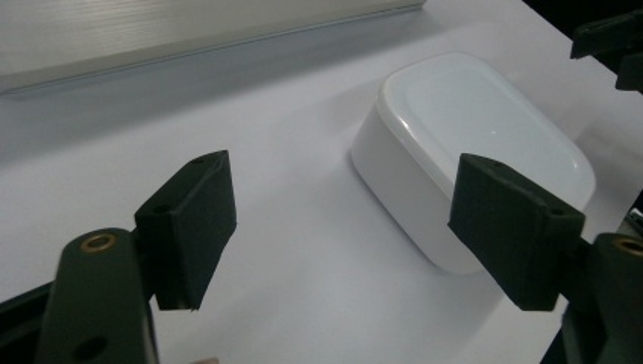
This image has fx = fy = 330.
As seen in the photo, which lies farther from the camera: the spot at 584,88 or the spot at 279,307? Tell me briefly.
It's the spot at 584,88.
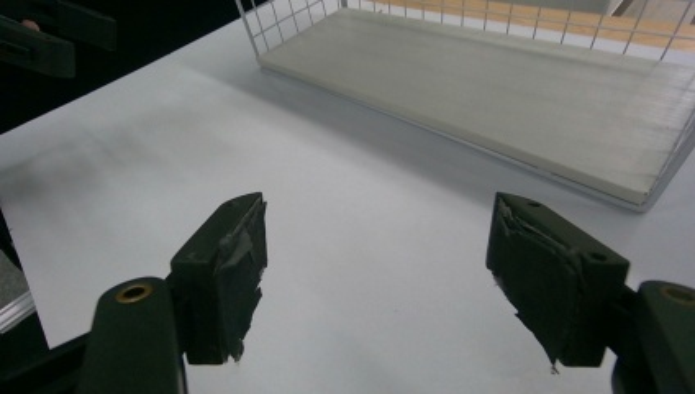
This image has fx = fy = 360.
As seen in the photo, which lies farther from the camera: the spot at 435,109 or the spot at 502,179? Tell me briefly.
It's the spot at 435,109.
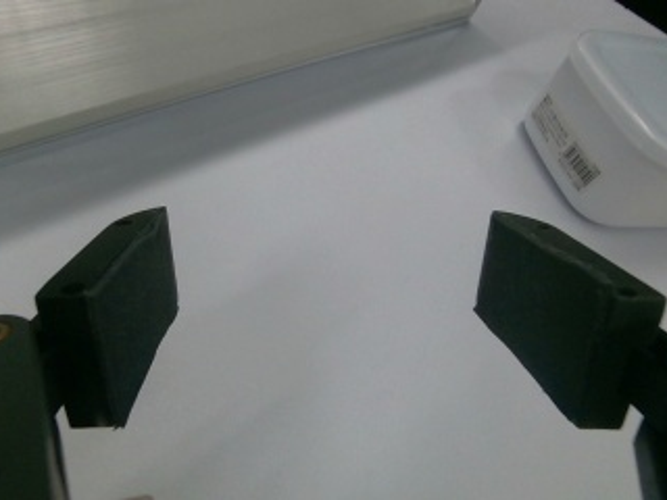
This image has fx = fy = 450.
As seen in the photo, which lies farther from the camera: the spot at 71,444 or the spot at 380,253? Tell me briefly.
It's the spot at 380,253.
